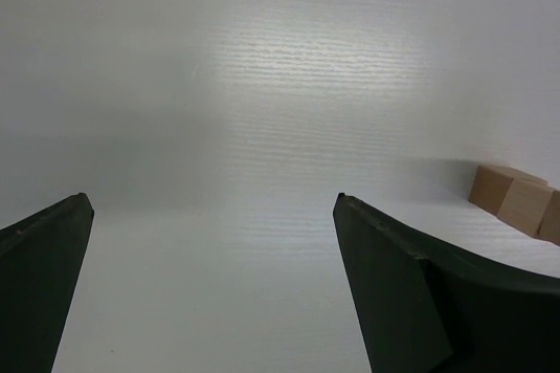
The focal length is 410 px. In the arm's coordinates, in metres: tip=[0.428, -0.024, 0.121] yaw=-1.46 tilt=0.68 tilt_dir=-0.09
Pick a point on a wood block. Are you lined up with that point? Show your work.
Wood block: at (525, 202)
Going straight down, the gripper lands at: (188, 146)
Gap right in the image: about 0.207 m
Gap up in the image: about -0.035 m
Image right, in the arm's axes = (cos(yaw), sin(yaw)) = (cos(-1.46), sin(-1.46)) = (0.111, -0.994)
Image up, in the arm's axes = (-sin(yaw), cos(yaw)) = (0.994, 0.111)
Move = gap right * image right + gap up * image up = 0.207 * (0.111, -0.994) + (-0.035) * (0.994, 0.111) = (-0.012, -0.210) m
New position = tip + move = (0.428, -0.024) + (-0.012, -0.210) = (0.416, -0.234) m
Length of the move = sqrt((-0.012)^2 + (-0.210)^2) = 0.210 m
Lined up (within 0.02 m)? 0.210 >= 0.02, so no
